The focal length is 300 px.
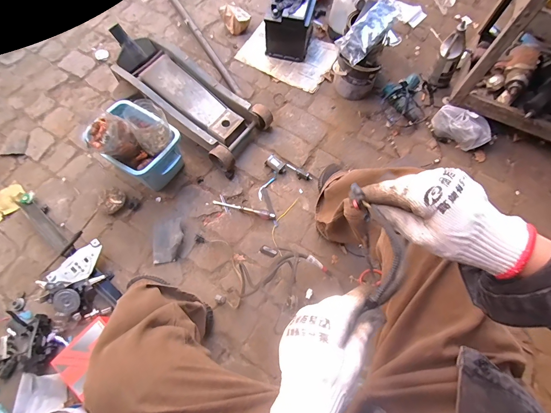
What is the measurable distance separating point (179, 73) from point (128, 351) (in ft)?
2.99

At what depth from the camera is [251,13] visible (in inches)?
50.09

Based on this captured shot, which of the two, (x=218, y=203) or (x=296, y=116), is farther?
(x=296, y=116)

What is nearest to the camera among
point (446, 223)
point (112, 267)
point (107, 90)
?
point (446, 223)

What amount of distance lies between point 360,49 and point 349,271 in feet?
2.25

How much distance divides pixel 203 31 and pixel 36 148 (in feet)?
2.52

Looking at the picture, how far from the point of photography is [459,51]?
989mm

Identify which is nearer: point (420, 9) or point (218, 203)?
point (218, 203)

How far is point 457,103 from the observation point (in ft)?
3.33

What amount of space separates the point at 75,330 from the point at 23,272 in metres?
0.25

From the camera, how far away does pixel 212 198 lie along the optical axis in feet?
3.27

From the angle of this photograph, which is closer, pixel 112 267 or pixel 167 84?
pixel 112 267

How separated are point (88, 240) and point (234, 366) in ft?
1.93

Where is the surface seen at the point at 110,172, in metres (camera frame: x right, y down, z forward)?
(-0.567, -0.116, 1.027)

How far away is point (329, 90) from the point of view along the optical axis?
114.8cm

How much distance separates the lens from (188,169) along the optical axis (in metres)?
1.04

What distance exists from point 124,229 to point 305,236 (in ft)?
1.90

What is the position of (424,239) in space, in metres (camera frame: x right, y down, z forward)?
(0.143, 0.032, 0.288)

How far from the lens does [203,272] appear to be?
0.91 m

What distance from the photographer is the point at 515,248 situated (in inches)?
10.30

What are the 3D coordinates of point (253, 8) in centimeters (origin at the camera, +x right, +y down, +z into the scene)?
(-9.2, -84.4, 127.6)

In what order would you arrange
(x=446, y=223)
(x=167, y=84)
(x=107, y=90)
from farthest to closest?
(x=107, y=90)
(x=167, y=84)
(x=446, y=223)

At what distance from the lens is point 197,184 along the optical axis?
1023 millimetres
